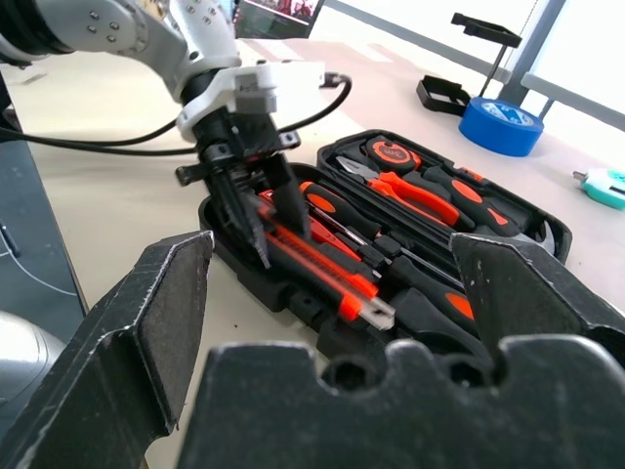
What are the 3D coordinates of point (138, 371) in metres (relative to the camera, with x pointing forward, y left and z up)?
(0.062, 0.028, -0.023)

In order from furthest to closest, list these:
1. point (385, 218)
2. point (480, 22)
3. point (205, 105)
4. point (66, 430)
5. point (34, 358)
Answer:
point (480, 22)
point (34, 358)
point (385, 218)
point (205, 105)
point (66, 430)

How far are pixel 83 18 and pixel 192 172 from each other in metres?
0.12

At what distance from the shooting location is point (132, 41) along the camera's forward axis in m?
0.26

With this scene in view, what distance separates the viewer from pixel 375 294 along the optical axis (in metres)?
0.26

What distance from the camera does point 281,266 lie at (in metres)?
0.27

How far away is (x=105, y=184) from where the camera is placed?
33.5cm

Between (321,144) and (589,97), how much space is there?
69.1 cm

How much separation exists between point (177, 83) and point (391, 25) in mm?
941

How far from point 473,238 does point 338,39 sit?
933 millimetres

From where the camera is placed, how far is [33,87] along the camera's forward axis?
1.430ft

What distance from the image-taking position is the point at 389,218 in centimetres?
33.9

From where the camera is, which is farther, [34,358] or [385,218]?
[34,358]

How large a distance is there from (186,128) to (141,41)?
0.07 meters

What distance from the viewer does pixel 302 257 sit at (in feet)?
0.89

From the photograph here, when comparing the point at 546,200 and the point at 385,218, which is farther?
the point at 546,200

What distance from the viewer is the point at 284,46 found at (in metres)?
0.78

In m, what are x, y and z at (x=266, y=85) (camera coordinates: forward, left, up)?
(0.226, 0.026, 0.086)

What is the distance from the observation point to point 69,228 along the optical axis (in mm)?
288

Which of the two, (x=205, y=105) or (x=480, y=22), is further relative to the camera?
(x=480, y=22)

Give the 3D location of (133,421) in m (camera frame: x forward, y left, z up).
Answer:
(0.063, 0.029, -0.031)

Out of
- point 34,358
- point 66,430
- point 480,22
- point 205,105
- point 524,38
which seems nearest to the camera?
point 66,430

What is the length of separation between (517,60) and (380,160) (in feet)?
2.26
